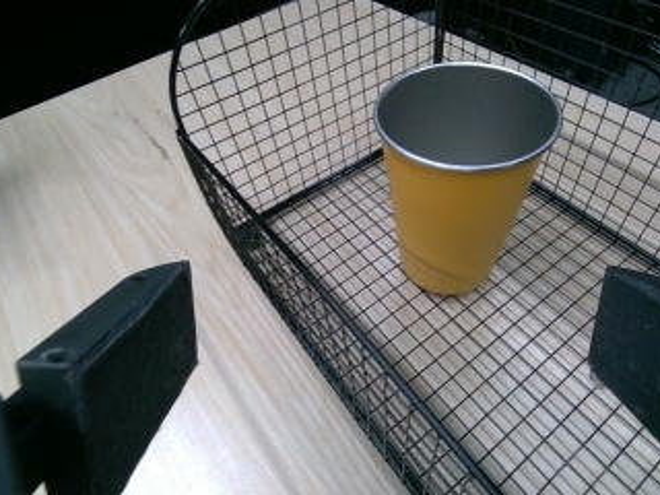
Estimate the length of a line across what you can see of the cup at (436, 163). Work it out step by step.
Physical span ≈ 7.5 cm
Opposite edges: (380, 135), (520, 205)
Apparent span = √((520 - 380)² + (205 - 135)²) = 157 px
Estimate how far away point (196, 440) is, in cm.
24.3
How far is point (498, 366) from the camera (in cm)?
25.2
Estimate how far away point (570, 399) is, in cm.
23.6
